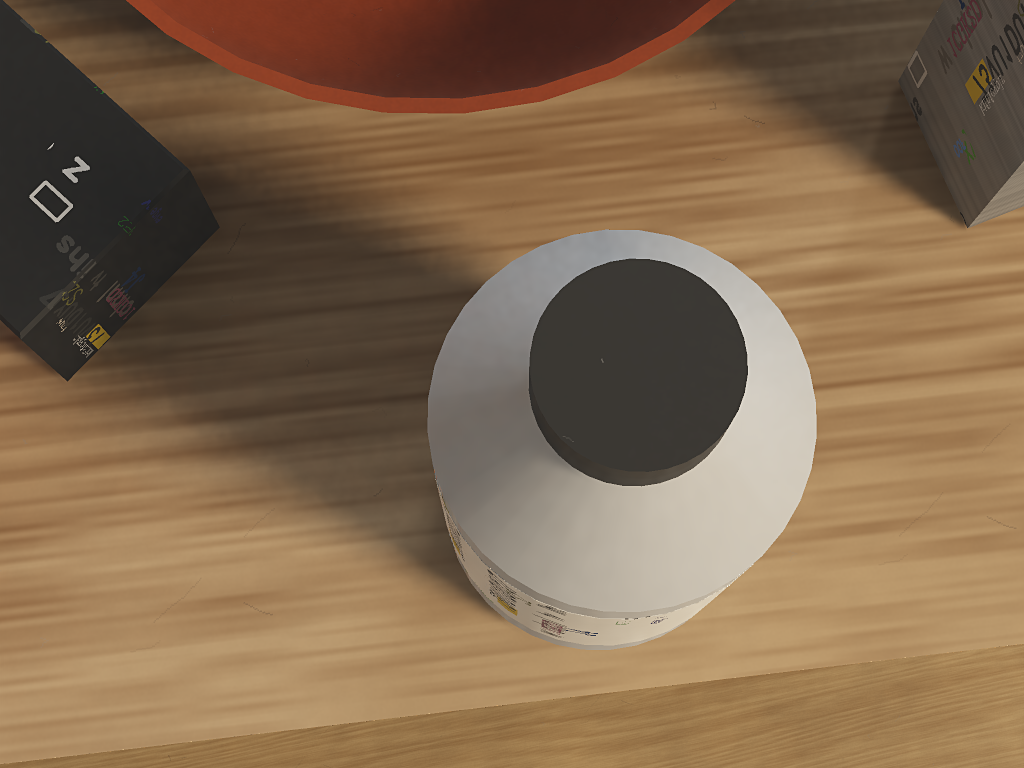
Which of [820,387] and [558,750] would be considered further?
[558,750]

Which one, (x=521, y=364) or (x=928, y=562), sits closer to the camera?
(x=521, y=364)

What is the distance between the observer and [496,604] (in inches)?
14.25

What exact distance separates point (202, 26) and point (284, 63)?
1.7cm

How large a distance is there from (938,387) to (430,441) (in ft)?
0.449

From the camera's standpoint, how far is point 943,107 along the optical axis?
0.382 meters

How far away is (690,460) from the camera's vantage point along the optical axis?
25.8 cm

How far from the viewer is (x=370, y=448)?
386 millimetres

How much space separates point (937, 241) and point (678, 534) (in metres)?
0.141

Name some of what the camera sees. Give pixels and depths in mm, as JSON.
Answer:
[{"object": "bottle", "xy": [617, 435], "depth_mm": 258}]

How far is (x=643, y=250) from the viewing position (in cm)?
29.5

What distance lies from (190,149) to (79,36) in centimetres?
3.5

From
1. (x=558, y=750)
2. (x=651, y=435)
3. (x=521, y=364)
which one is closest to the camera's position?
(x=651, y=435)

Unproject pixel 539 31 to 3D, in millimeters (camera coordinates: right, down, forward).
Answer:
(6, -72, 389)

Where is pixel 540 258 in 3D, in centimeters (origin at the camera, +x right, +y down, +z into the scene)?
(0.4, -2.0, 29.9)

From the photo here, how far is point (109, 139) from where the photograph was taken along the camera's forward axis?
35.8cm

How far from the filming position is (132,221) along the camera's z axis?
13.98 inches

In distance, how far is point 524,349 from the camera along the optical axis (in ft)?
0.918
